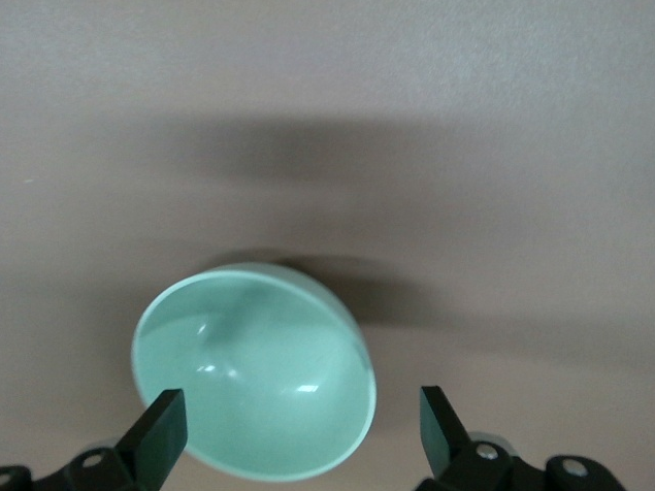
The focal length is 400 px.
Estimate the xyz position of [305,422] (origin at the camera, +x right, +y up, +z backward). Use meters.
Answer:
(-0.014, -0.111, -0.250)

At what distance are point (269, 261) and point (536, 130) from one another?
0.163 metres

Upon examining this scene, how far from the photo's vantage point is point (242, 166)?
0.229 m

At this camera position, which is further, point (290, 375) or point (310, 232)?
point (290, 375)

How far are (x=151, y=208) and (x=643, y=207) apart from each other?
0.901 feet

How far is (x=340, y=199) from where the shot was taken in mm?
226

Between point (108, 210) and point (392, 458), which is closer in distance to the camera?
point (108, 210)

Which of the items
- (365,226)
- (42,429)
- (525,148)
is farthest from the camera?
(42,429)

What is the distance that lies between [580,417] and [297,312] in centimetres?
18.8

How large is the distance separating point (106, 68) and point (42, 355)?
0.735 feet

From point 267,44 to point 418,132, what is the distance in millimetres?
90

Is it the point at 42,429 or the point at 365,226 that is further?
the point at 42,429

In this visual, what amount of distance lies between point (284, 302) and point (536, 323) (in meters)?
0.150

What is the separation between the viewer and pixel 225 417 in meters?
0.256

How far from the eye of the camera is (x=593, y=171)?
19.8cm

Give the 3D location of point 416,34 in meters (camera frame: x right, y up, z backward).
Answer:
(0.043, 0.102, -0.192)

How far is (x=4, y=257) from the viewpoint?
28.1cm

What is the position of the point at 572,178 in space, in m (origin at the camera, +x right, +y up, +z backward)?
(0.125, 0.034, -0.201)

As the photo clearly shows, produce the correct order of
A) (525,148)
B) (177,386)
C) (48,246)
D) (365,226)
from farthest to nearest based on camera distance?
(48,246) > (177,386) > (365,226) > (525,148)

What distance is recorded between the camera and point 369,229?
22.9 centimetres

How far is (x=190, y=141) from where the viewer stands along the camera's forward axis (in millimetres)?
230

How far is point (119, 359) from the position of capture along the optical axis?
0.295 m

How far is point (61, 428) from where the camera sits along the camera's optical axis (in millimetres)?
332
